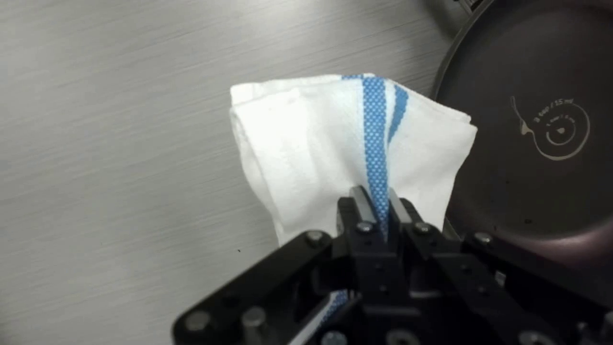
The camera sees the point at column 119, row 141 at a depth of 36.5 centimeters.
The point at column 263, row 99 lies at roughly 16.3 centimeters from the camera.
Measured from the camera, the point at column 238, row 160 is 36.8 centimeters away.
